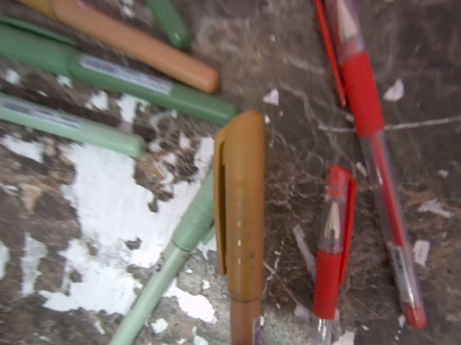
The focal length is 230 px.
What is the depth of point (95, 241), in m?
0.131
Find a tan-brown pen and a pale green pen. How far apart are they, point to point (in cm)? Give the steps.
Tan-brown pen: at (67, 14), depth ≈ 10.5 cm
Pale green pen: at (78, 130), depth ≈ 11.2 cm
Offset in the image plane ≈ 4.7 cm
Depth offset = 11.2 − 10.5 = 0.7 cm
Straight-line distance = √(offset in the image plane² + depth offset²) = √(4.7² + 0.7²) = 4.8 cm
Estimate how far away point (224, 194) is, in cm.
8.3
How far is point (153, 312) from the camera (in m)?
0.132
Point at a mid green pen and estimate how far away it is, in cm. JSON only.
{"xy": [9, 38], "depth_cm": 11.0}
